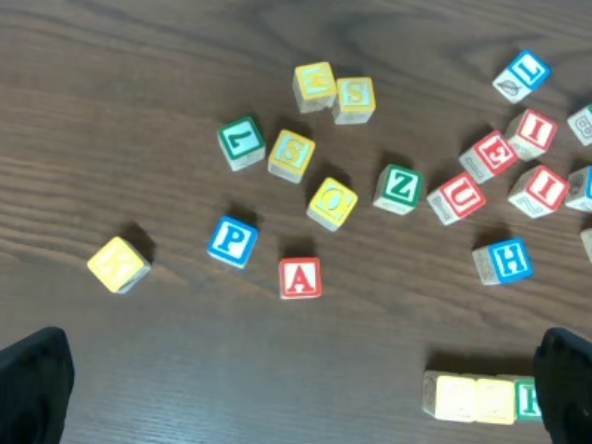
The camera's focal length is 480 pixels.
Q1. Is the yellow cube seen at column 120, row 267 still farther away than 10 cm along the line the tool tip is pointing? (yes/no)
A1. yes

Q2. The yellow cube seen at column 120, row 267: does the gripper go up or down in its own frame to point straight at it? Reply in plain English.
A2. In the tool frame, pointing straight at the yellow cube seen at column 120, row 267 requires the gripper to move down.

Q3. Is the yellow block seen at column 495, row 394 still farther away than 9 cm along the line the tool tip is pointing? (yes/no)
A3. yes

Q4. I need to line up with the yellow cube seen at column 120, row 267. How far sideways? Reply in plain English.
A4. The TCP must translate sideways to align with the yellow cube seen at column 120, row 267, by 13.0 cm to the left.

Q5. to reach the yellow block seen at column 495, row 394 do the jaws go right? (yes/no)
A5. yes

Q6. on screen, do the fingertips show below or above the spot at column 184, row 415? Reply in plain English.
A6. In the image, the fingertips are above the spot at column 184, row 415.

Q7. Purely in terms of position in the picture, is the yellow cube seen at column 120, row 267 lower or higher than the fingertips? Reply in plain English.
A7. The yellow cube seen at column 120, row 267 is higher in the picture.

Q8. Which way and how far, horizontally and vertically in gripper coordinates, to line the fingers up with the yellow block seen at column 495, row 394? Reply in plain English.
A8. Aligning the claw with the yellow block seen at column 495, row 394 in the gripper frame takes 14.4 cm to the right and 22.0 cm down.

